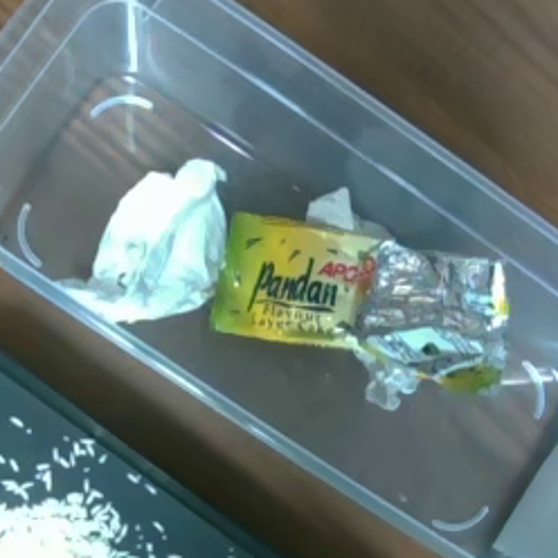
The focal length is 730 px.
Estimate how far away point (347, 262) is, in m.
0.324
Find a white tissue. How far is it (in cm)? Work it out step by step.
Pixel: (160, 246)
Edges: (116, 210), (214, 281)
Size in pixels = sqrt((214 - 116)^2 + (281 - 210)^2) = 121 px
Actual size: about 5.5 cm
Depth = focal length * actual size / size in pixels = 730 * 5.5 / 121 = 33.2 cm
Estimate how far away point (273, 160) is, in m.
0.369
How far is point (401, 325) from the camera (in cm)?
28.8
